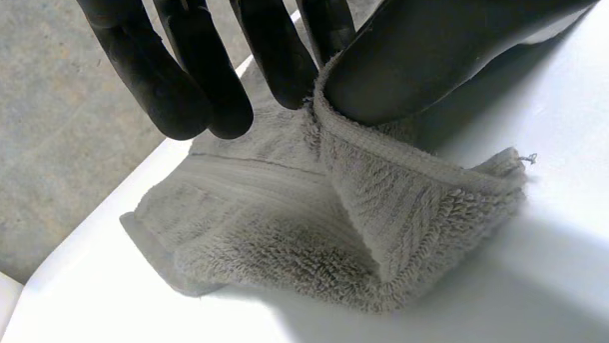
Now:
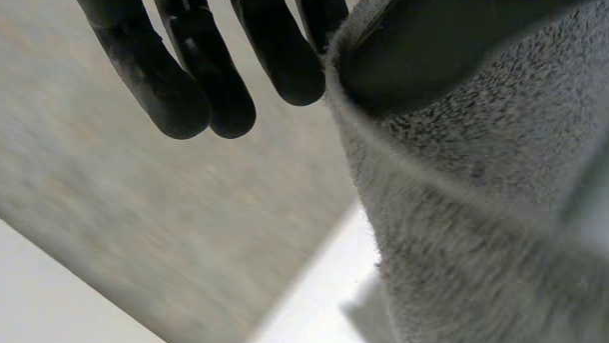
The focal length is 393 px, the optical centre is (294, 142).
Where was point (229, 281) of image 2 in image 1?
[40, 183]
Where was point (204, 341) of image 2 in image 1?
[5, 245]
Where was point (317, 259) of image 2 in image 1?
[143, 167]
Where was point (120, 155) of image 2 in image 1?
out of view
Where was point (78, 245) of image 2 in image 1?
out of view
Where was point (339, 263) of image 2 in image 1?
[158, 168]
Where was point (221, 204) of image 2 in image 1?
[34, 99]
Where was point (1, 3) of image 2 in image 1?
out of view
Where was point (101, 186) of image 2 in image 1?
out of view
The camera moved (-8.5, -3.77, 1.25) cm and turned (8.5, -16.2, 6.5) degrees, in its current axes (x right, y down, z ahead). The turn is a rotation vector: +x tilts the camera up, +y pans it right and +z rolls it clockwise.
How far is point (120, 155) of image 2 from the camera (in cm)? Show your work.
In image 1: out of view, so can't triangulate
Estimated depth ~ 60.7 cm
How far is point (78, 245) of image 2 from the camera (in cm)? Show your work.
In image 1: out of view, so can't triangulate
Estimated depth ~ 59.5 cm
